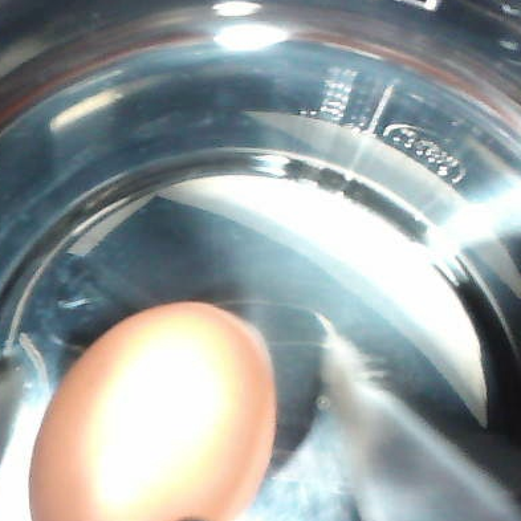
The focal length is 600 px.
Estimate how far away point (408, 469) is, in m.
0.102
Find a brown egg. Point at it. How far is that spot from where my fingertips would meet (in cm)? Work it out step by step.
Where the fingertips would meet: pixel (181, 367), depth ~ 13.4 cm
Brown egg: pixel (158, 432), depth ~ 9.7 cm
Ahead = object depth - fingertip depth = 9.7 - 13.4 = -3.7 cm
Right of the fingertips ~ -0.4 cm
Down from the fingertips ~ 0.3 cm
Straight-line distance = sqrt(ahead**2 + right**2 + down**2) = sqrt((-3.7)**2 + (-0.4)**2 + 0.3**2) = 3.7 cm
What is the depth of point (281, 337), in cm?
15.7
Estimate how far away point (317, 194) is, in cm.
16.3
